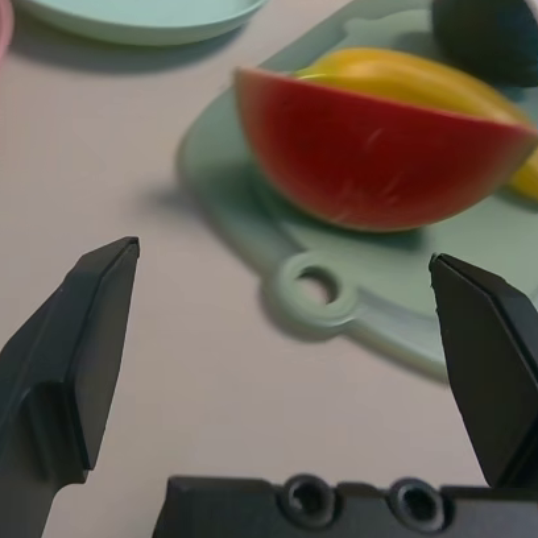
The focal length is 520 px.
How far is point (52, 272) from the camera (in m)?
0.22
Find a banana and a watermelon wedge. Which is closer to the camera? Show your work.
Banana: pixel (394, 75), depth ≈ 30.3 cm
Watermelon wedge: pixel (365, 162), depth ≈ 22.2 cm
Comparison: 22.2 < 30.3
Closer: watermelon wedge
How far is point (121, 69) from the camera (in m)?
0.31
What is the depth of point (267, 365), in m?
0.21
